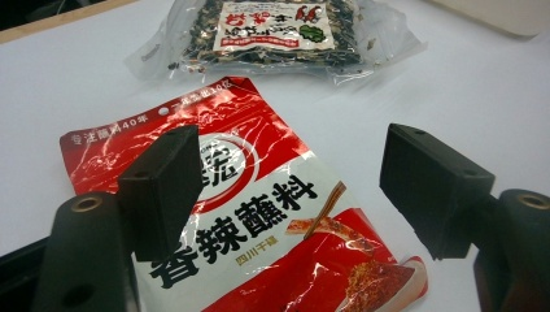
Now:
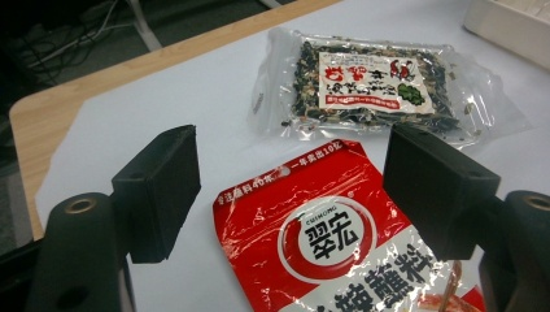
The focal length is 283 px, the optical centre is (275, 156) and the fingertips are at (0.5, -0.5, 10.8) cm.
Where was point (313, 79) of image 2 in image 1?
[211, 26]
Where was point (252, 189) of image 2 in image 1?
[121, 129]
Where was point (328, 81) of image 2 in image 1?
[227, 26]
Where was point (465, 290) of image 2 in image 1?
[338, 211]
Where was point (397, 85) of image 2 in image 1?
[299, 26]
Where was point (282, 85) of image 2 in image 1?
[177, 32]
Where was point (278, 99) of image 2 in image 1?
[170, 45]
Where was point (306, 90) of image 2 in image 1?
[203, 35]
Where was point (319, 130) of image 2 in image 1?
[209, 71]
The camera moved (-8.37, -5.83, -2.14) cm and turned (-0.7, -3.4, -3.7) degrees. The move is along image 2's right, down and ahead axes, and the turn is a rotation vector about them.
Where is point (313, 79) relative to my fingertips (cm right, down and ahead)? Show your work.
Match in image 1: (211, 26)
Lens distortion: small
Without the rotation = (211, 26) rotated by (0.7, 3.4, 3.7) degrees = (237, 20)
Disparity in x = 237 − 313 = -76 px
Pixels from centre = 237 − 275 = -38 px
Depth = (focal length × move right − pixels from centre × move ahead) ÷ disparity = (283 × (-8.37) − (-38) × (-2.14)) ÷ (-76) = (-2368.71 − 81.32) ÷ (-76) = -2450.03 ÷ (-76) = 32.2 cm
Right of the camera = (x − centre x) × depth ÷ focal length = (313 − 275) × 32.2 ÷ 283 = 4.3 cm
Down from the camera = (y − centre y) × depth ÷ focal length = (79 − 156) × 32.2 ÷ 283 = -8.8 cm
From the fingertips = (right, down, depth) − fingertips = (4.3, -8.8, 32.2) − (0.5, -0.5, 10.8) = (3.8, -8.3, 21.4) cm
Between the fingers? no
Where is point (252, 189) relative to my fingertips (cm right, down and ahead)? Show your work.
Match in image 1: (121, 129)
Lens distortion: small
Without the rotation = (121, 129) rotated by (0.7, 3.4, 3.7) degrees = (144, 117)
Disparity in x = 144 − 252 = -108 px
Pixels from centre = 144 − 275 = -131 px
Depth = (focal length × move right − pixels from centre × move ahead) ÷ disparity = (283 × (-8.37) − (-131) × (-2.14)) ÷ (-108) = (-2368.71 − 280.34) ÷ (-108) = -2649.05 ÷ (-108) = 24.5 cm
Right of the camera = (x − centre x) × depth ÷ focal length = (252 − 275) × 24.5 ÷ 283 = -2.0 cm
Down from the camera = (y − centre y) × depth ÷ focal length = (189 − 156) × 24.5 ÷ 283 = 2.9 cm
From the fingertips = (right, down, depth) − fingertips = (-2.0, 2.9, 24.5) − (0.5, -0.5, 10.8) = (-2.5, 3.4, 13.7) cm
Between the fingers? no
